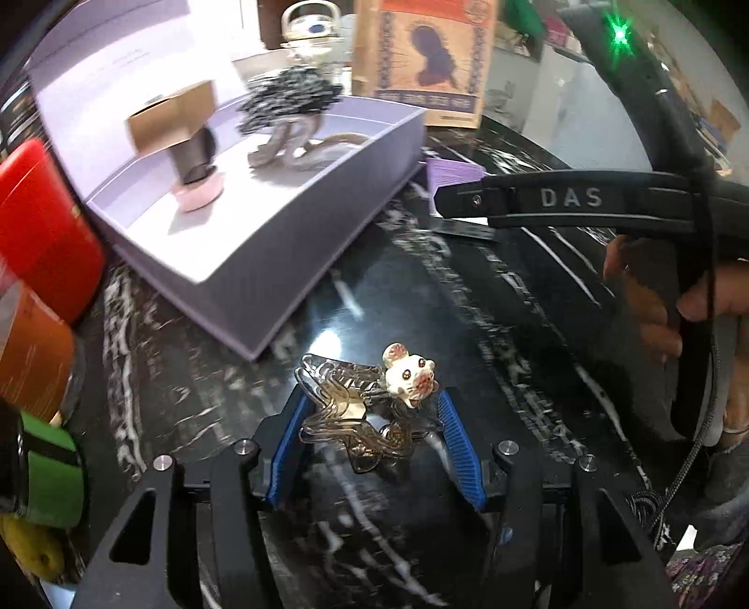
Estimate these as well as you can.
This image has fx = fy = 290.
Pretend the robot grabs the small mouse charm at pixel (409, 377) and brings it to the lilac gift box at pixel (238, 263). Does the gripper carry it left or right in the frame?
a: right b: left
b
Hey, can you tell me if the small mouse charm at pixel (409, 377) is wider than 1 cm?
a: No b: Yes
b
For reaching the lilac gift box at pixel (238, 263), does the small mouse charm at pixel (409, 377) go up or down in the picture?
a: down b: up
b
